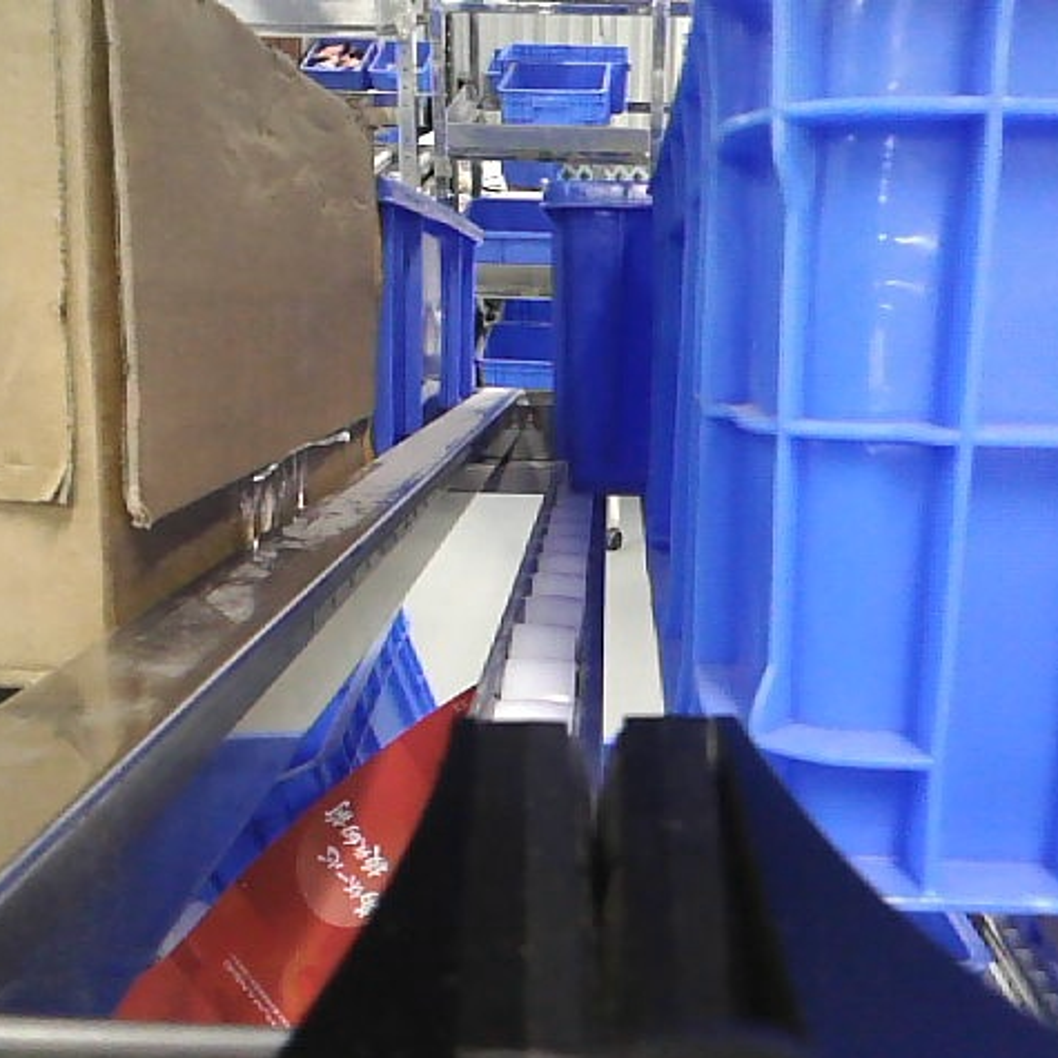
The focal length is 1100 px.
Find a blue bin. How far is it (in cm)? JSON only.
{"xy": [600, 217], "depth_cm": 60.9}
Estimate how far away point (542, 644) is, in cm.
39.5
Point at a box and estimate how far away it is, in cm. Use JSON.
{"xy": [134, 266], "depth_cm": 28.9}
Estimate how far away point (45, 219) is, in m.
0.26
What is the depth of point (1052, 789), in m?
0.20
